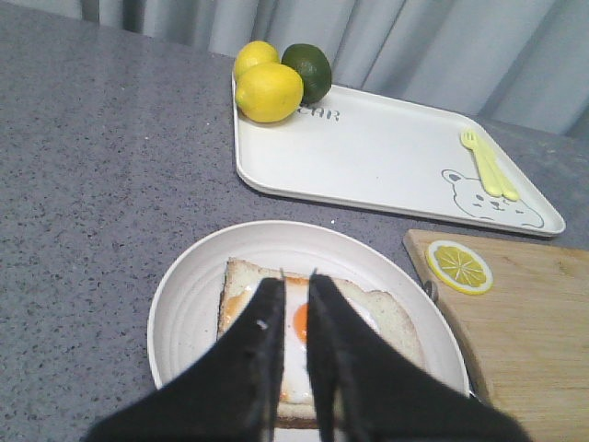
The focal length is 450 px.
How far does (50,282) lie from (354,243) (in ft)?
0.69

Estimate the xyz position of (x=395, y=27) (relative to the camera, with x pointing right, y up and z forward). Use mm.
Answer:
(143, 249, 651)

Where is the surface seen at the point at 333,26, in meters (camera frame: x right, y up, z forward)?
(0.053, 0.242, 0.629)

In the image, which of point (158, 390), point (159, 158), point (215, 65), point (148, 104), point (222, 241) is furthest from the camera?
point (215, 65)

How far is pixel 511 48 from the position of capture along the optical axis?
2.312 feet

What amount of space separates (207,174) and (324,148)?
0.491 feet

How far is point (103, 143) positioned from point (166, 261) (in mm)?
147

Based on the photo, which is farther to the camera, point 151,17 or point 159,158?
point 151,17

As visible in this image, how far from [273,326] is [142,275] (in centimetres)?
23.6

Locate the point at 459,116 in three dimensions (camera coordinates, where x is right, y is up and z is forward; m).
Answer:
(0.244, 0.125, 0.673)

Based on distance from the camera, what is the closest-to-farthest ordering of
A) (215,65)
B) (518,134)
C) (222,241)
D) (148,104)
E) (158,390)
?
(158,390) < (222,241) < (148,104) < (215,65) < (518,134)

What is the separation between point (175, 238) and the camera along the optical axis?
34.0cm

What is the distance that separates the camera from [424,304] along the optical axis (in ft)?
1.06

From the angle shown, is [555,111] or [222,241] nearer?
[222,241]

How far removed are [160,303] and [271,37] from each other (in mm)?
505

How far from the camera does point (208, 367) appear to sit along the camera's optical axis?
0.07 metres

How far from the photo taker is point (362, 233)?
16.12 inches

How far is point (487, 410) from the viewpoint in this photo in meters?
0.06

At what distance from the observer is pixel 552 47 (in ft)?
2.44

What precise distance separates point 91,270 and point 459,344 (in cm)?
26.0

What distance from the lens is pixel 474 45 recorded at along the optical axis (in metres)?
0.72

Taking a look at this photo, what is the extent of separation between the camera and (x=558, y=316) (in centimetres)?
37.2

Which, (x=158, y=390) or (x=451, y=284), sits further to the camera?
(x=451, y=284)
